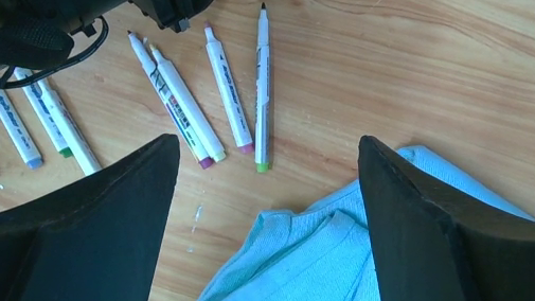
### Tell me the sideways offset of the markers relative to the end effector. Report lengths in mm.
40mm left

### How far forward of the tool tip is the markers, along the tool axis, in mm?
127mm

